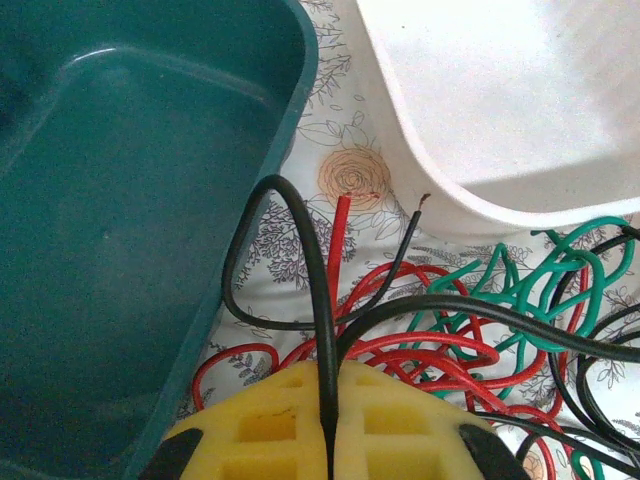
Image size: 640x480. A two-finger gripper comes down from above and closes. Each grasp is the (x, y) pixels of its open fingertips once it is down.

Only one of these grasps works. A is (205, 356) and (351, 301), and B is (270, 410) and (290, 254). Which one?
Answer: A

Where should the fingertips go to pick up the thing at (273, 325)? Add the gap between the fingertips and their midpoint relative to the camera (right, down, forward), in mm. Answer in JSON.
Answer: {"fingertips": [[278, 355], [281, 297]], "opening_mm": 26, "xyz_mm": [-20, 39, 178]}

